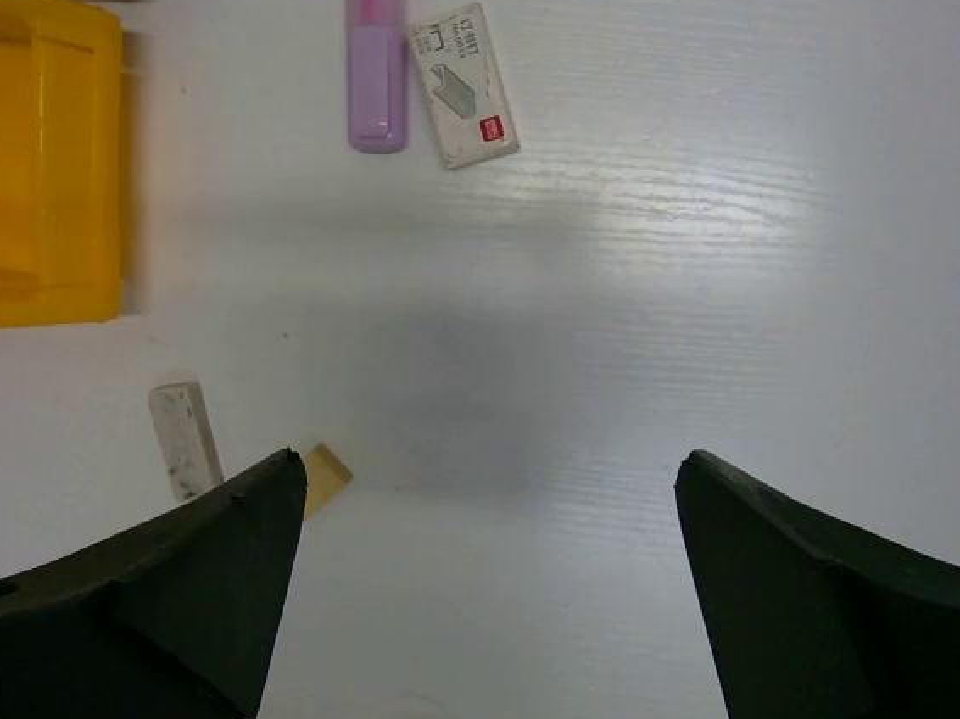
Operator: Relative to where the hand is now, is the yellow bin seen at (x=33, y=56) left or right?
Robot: left
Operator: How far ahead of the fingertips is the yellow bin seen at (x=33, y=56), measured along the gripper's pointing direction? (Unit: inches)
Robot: 6.3
